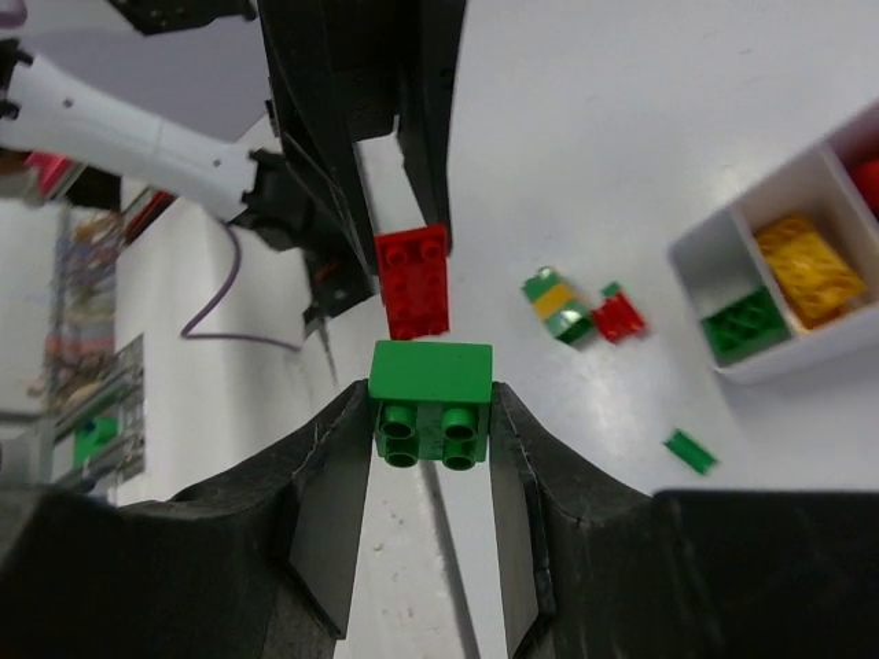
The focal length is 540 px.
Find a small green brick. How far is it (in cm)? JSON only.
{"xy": [681, 445], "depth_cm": 38.6}
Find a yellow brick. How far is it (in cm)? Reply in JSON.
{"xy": [813, 275], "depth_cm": 33.1}
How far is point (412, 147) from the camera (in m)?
0.251
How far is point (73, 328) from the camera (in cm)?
208.7
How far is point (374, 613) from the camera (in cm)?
51.4
